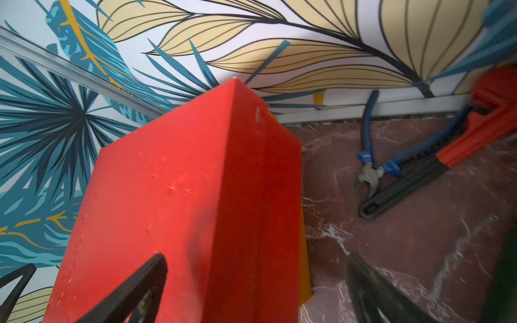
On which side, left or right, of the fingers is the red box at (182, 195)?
left
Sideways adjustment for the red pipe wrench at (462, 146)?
0.23 m right
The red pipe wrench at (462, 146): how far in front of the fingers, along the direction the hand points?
0.13 m
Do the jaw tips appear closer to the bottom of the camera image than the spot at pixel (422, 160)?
yes
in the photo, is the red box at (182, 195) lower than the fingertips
no
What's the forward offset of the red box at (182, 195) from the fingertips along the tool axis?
0.05 m
